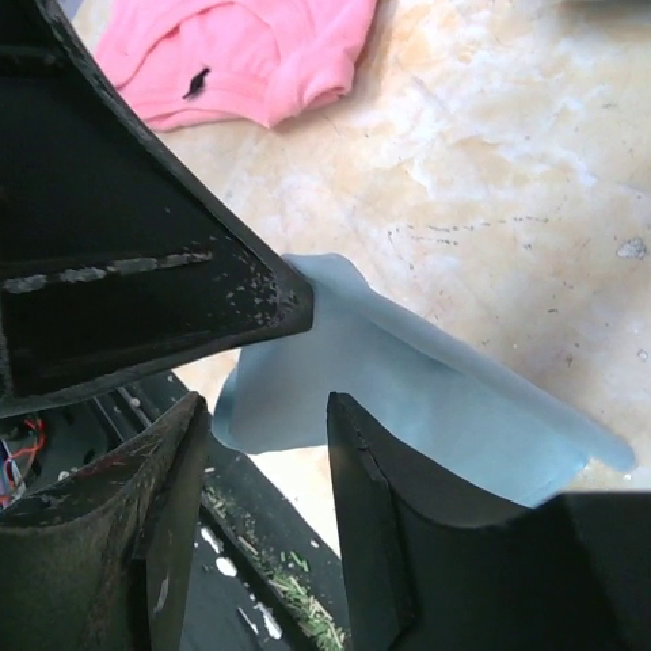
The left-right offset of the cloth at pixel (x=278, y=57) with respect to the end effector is 2 millimetres to the right.
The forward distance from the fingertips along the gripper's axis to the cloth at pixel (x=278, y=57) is 223 millimetres.
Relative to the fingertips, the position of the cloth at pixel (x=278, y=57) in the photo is higher.
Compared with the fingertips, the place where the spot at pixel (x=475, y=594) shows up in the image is lower.
